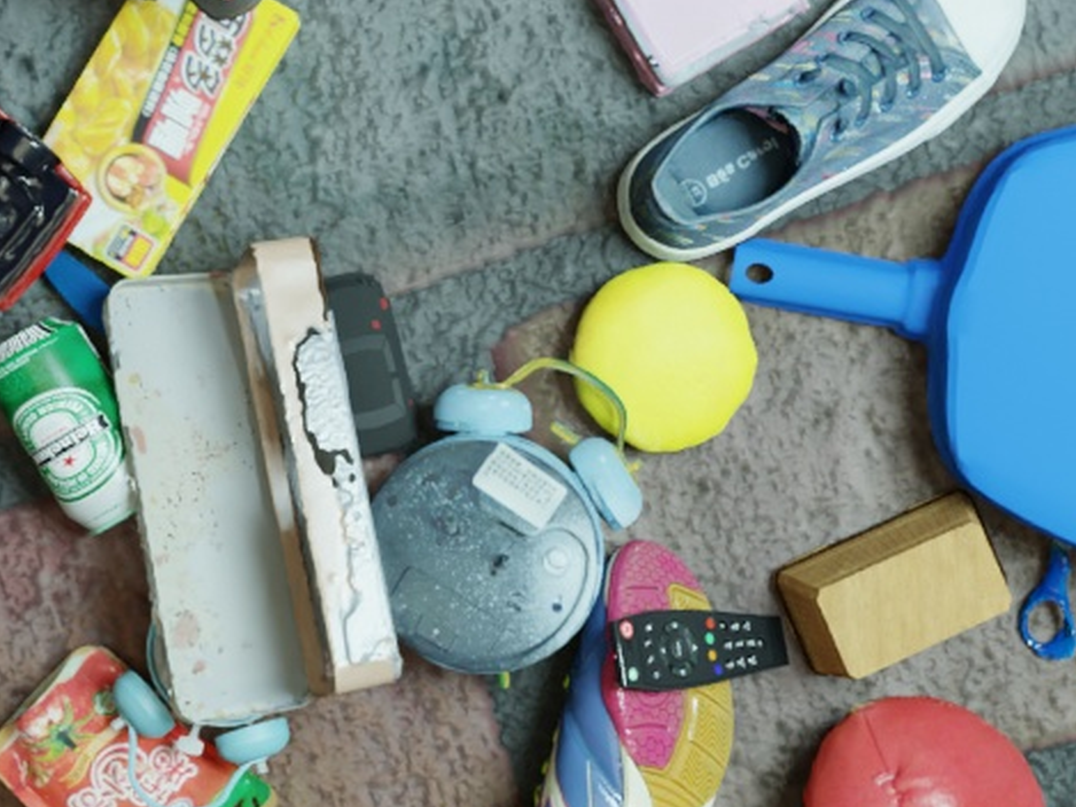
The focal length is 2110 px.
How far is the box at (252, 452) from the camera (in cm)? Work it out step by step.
Edge pixels: (196, 273), (283, 714)
Actual size across the line of sight ≈ 21.1 cm
Size in the image = √((283 - 196)² + (714 - 273)²) = 449 px
Distance from the camera = focal length × actual size / size in the image = 2110 × 21.1 / 449 = 99.2 cm
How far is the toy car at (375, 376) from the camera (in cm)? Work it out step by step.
Edge pixels: (351, 272), (394, 453)
Actual size across the line of sight ≈ 9.2 cm
Size in the image = √((394 - 351)² + (453 - 272)²) = 186 px
Distance from the camera = focal length × actual size / size in the image = 2110 × 9.2 / 186 = 104.4 cm
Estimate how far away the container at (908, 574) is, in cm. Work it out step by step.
Edge pixels: (796, 635), (991, 547)
Actual size across the line of sight ≈ 10.8 cm
Size in the image = √((991 - 796)² + (635 - 547)²) = 214 px
Distance from the camera = focal length × actual size / size in the image = 2110 × 10.8 / 214 = 106.5 cm
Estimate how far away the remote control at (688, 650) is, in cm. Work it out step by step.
Edge pixels: (615, 657), (784, 632)
Actual size across the line of sight ≈ 8.4 cm
Size in the image = √((784 - 615)² + (657 - 632)²) = 171 px
Distance from the camera = focal length × actual size / size in the image = 2110 × 8.4 / 171 = 103.6 cm
